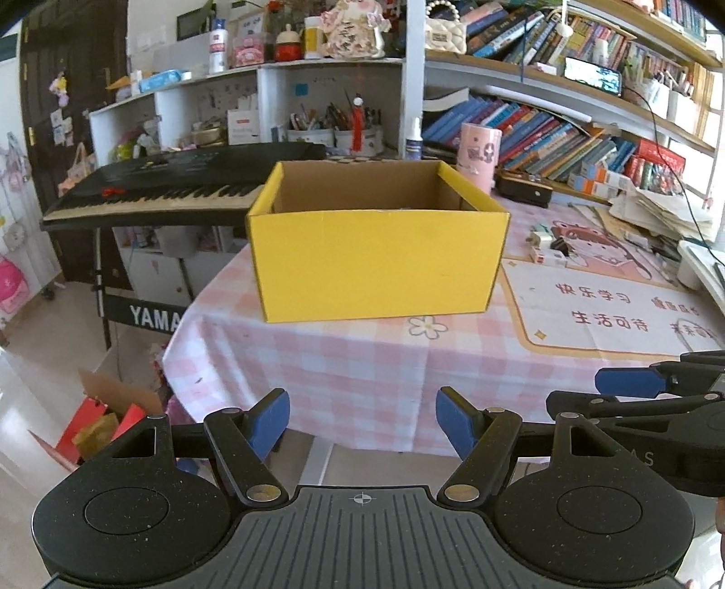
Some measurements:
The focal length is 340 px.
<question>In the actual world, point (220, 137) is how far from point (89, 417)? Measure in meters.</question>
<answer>~0.976 m.</answer>
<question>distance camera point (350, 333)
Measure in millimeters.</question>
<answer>~326 mm.</answer>
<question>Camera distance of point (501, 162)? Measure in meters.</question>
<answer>~0.778 m.</answer>
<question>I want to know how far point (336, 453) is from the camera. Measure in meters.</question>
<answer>~0.975 m.</answer>
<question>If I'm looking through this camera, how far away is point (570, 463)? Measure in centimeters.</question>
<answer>~6.2 cm.</answer>
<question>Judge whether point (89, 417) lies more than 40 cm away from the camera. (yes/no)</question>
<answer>Yes.</answer>
